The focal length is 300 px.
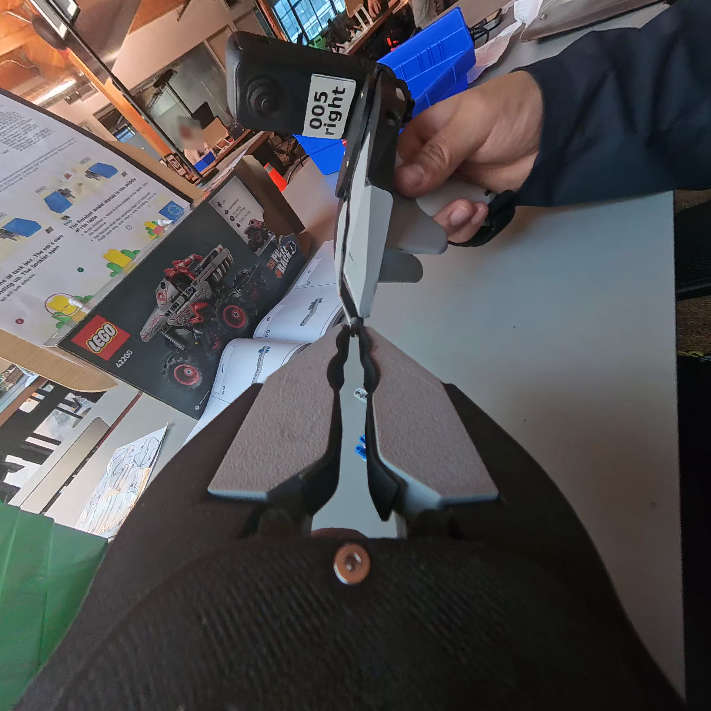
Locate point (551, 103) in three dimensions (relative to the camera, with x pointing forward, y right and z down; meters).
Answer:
(0.178, 0.117, -0.150)

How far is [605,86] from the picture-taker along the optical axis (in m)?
0.174

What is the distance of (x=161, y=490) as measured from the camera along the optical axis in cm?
6.5

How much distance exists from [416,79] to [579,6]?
255mm

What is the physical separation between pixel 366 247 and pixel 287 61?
128 millimetres

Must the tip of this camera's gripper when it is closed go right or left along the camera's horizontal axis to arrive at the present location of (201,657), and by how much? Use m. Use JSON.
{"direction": "left", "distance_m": 0.021}

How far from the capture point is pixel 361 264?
5.88 inches

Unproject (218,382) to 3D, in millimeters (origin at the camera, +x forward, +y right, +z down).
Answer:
(330, -151, 30)

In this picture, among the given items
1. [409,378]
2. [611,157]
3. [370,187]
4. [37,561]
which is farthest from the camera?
[37,561]

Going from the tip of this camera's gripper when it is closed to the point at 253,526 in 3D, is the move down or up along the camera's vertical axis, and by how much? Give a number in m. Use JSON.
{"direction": "down", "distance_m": 0.049}

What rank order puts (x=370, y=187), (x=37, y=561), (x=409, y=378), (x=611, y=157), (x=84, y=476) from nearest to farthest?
(x=409, y=378)
(x=370, y=187)
(x=611, y=157)
(x=37, y=561)
(x=84, y=476)

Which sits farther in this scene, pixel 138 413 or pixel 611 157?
pixel 138 413

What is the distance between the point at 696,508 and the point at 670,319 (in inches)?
3.61

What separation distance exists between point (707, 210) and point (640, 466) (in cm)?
27.6

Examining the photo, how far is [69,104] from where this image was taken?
4869 mm

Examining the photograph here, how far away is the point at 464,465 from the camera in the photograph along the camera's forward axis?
7.0cm

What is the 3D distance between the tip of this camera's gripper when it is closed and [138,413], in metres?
0.432

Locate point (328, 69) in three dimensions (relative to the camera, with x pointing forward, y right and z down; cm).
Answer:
(18.3, -1.6, -17.5)

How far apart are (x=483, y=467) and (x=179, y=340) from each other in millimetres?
324

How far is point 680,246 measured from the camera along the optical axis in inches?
9.70

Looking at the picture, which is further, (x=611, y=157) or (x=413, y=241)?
(x=611, y=157)

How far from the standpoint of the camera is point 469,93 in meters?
0.173

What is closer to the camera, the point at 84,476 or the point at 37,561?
the point at 37,561

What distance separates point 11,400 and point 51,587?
1557 mm

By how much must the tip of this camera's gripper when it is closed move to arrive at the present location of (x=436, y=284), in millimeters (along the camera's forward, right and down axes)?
(111, 71, -47)

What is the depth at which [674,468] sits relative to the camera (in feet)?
0.398

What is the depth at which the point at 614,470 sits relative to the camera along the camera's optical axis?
0.428 feet
